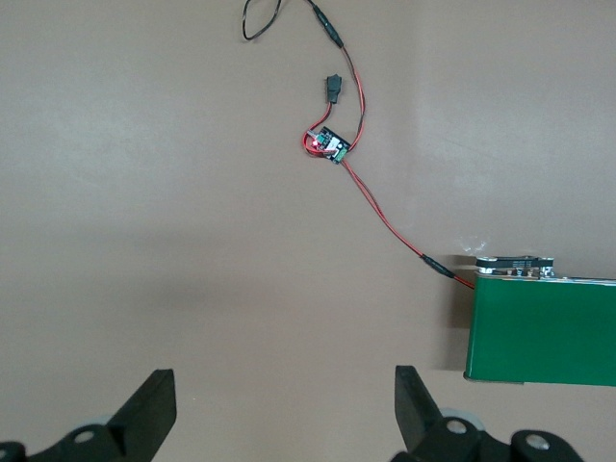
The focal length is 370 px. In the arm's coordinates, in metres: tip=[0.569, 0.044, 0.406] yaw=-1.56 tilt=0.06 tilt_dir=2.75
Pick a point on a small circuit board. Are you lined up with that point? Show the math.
Small circuit board: at (328, 141)
Going straight down, the gripper lands at: (310, 236)
Gap right in the image: about 0.030 m
Gap up in the image: about 0.141 m
Image right, in the arm's axes = (cos(yaw), sin(yaw)) = (cos(-1.56), sin(-1.56)) = (0.011, -1.000)
Image up, in the arm's axes = (-sin(yaw), cos(yaw)) = (1.000, 0.011)
Move = gap right * image right + gap up * image up = 0.030 * (0.011, -1.000) + 0.141 * (1.000, 0.011) = (0.141, -0.028) m
Goal = tip + move = (0.569, 0.044) + (0.141, -0.028) = (0.710, 0.016) m
Length of the move = sqrt(0.141^2 + (-0.028)^2) = 0.144 m
Lined up (within 0.02 m)? 0.144 >= 0.02, so no
